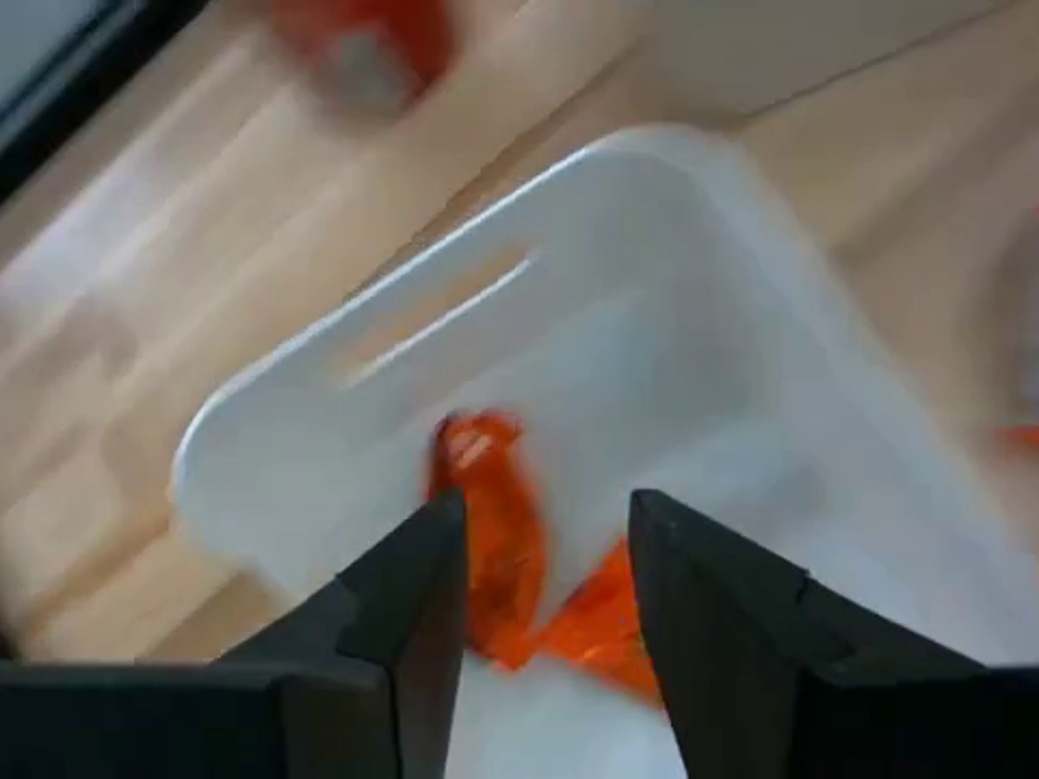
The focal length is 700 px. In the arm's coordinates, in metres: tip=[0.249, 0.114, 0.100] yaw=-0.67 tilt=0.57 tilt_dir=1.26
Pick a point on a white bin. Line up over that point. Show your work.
White bin: pixel (698, 325)
Going straight down, the gripper lands at: (598, 522)
Gap right in the image ≈ 0.031 m
Gap up in the image ≈ 0.059 m
Image right, in the arm's axes = (cos(yaw), sin(yaw)) = (cos(-0.67), sin(-0.67)) = (0.784, -0.621)
Image up, in the arm's axes = (-sin(yaw), cos(yaw)) = (0.621, 0.784)
Move = gap right × image right + gap up × image up = 0.031 × (0.784, -0.621) + 0.059 × (0.621, 0.784) = (0.061, 0.027) m
New position = tip + move = (0.249, 0.114) + (0.061, 0.027) = (0.310, 0.141) m
Distance to move = √(0.061² + 0.027²) = 0.067 m
Lined up to begin with (within 0.02 m)? 0.067 ≥ 0.02, so no
